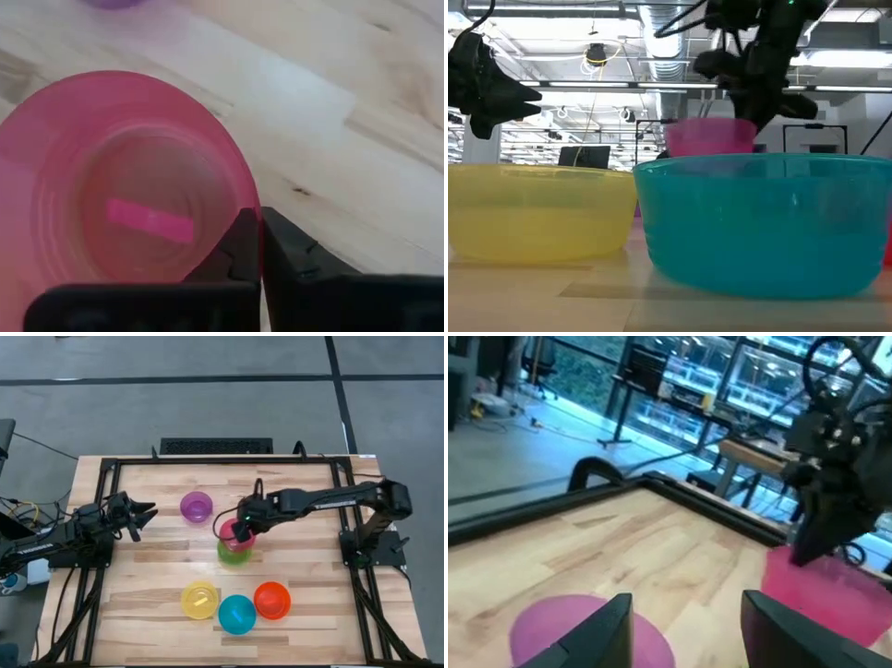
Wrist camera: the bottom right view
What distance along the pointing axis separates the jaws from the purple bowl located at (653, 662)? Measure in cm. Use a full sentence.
Measured along the approach axis, the fingertips are short of the purple bowl located at (653, 662) by 16.0 centimetres.
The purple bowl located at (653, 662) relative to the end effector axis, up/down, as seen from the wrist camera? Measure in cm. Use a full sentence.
The up/down move of the end effector in its own frame that lines it up with the purple bowl located at (653, 662) is 14.0 centimetres down.
